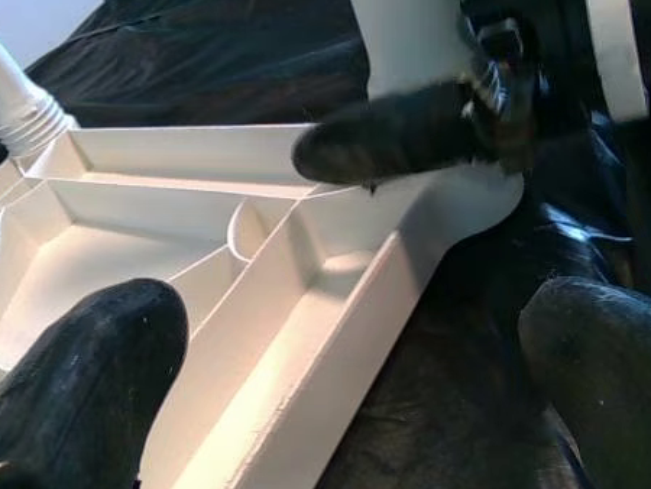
Is the surface at (316, 407) set back farther from the camera than the surface at (32, 91)? no
Tell me if the surface at (638, 57) is nearer to the camera than 8 cm. no
Could you estimate how far the surface at (308, 449) is from the camera? Give it in centimetres. Answer in a sentence. Its depth is about 17.6 cm.
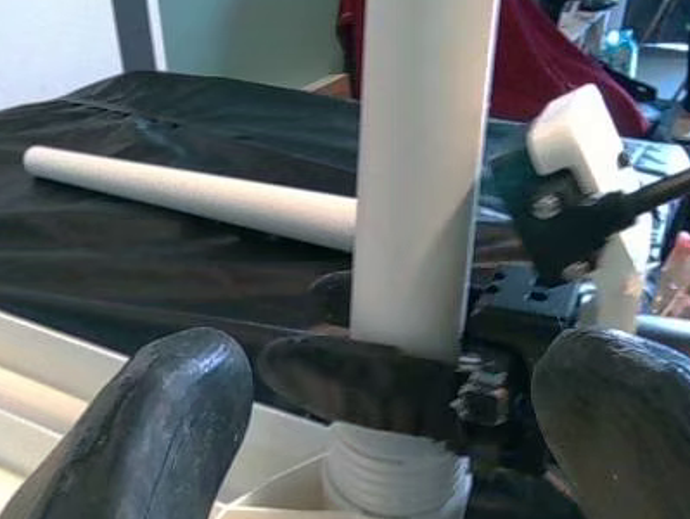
Is the surface at (383, 251) set back farther from the camera than the surface at (232, 170)? no
Tell me if the surface at (389, 298) is nearer to the camera than 41 cm. yes
Could you estimate how far the surface at (213, 307) is from the camera? Give it in centimetres. Answer in a sentence. Its depth is about 39.8 cm.
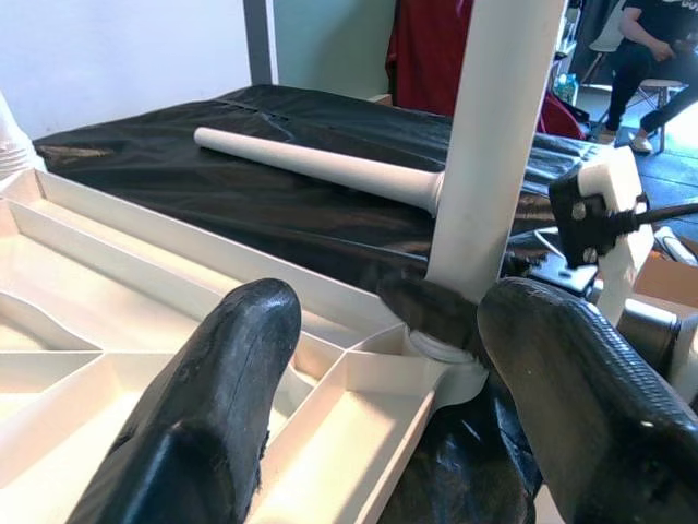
Is the surface at (118, 223) set back farther from the camera than the surface at (64, 477)? yes
Tell me if the surface at (21, 43) is nearer to the camera than 100 cm. yes
Could you estimate how far the surface at (218, 241) is from the camera? Give it in centimetres. Answer in a sentence. Its depth is about 31.8 cm.
